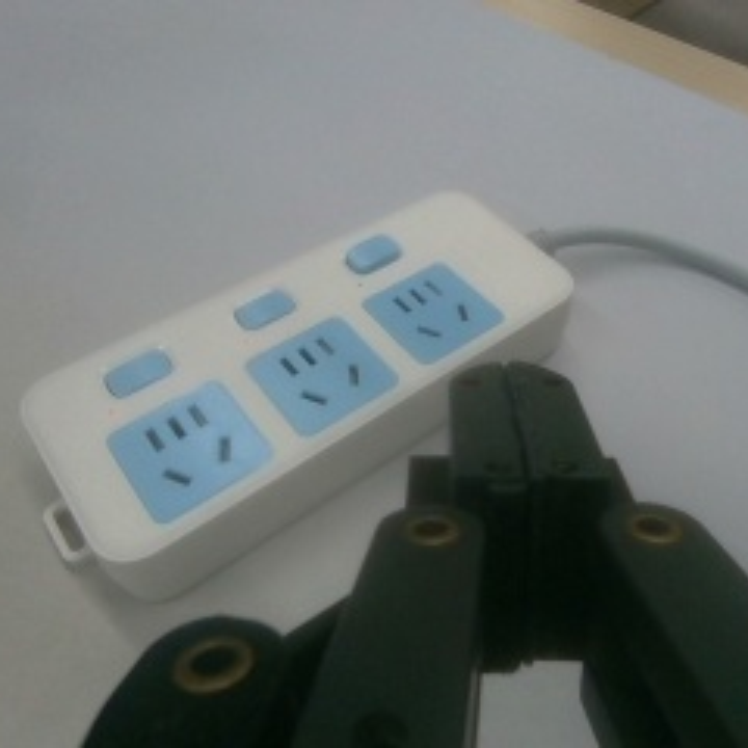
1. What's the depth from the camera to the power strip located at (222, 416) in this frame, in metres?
Close to 0.190 metres.
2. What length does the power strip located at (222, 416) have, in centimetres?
close to 18.0 centimetres
